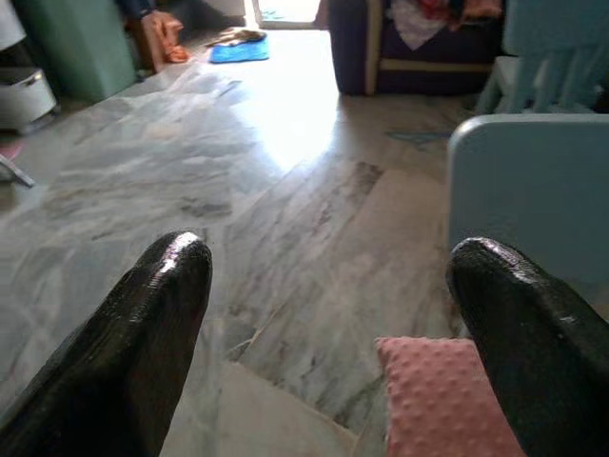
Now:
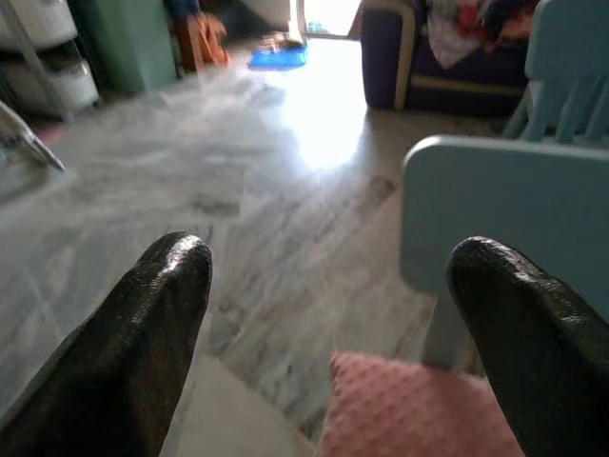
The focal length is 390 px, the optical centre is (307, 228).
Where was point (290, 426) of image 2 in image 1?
[325, 418]
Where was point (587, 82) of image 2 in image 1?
[560, 53]
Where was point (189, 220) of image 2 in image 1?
[181, 225]
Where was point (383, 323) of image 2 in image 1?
[395, 305]
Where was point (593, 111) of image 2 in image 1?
[564, 81]
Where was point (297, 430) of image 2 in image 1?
[333, 422]
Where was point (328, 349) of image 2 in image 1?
[348, 337]
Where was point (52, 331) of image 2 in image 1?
hidden
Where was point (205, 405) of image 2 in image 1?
[234, 410]
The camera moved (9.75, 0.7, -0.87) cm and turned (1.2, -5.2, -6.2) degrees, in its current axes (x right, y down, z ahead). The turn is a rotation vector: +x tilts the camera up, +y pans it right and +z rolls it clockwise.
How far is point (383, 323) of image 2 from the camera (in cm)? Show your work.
Match in image 1: (395, 305)
Lens distortion: small
With the camera's turn undone = (395, 305) rotated by (-1.2, 5.2, 6.2) degrees = (424, 327)
Shift in x = 424 - 383 = 41 px
Pixels from centre = 424 - 307 = 117 px
Depth = (focal length × move right - pixels from centre × move ahead) / shift = (390 × 9.75 - 117 × (-0.87)) / 41 = (3802.5 - (-101.79)) / 41 = 3904.29 / 41 = 95.2 cm
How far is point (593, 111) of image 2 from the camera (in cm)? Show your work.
Match in image 1: (564, 81)
Lens distortion: small
With the camera's turn undone = (564, 81) rotated by (-1.2, 5.2, 6.2) degrees = (631, 113)
Shift in x = 631 - 593 = 38 px
Pixels from centre = 631 - 307 = 324 px
Depth = (focal length × move right - pixels from centre × move ahead) / shift = (390 × 9.75 - 324 × (-0.87)) / 38 = (3802.5 - (-281.88)) / 38 = 4084.38 / 38 = 107.5 cm
